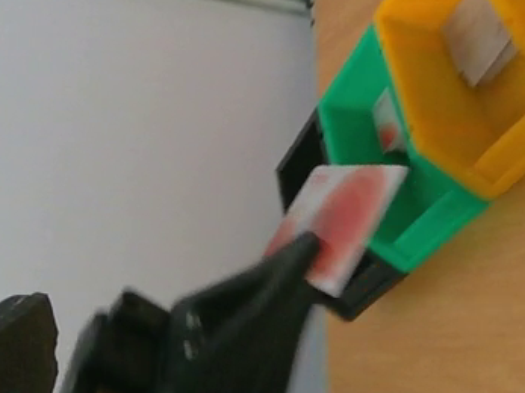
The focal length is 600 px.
Q1. If this picture were projected onto a translucent screen, which side would the yellow bin seen at (451, 114) be on for someone watching from behind it: right or left?
A1. left

Q2. To push the yellow bin seen at (451, 114) off the farther of the photo's left and right edges, which side of it do I poke, left or right?
A2. right

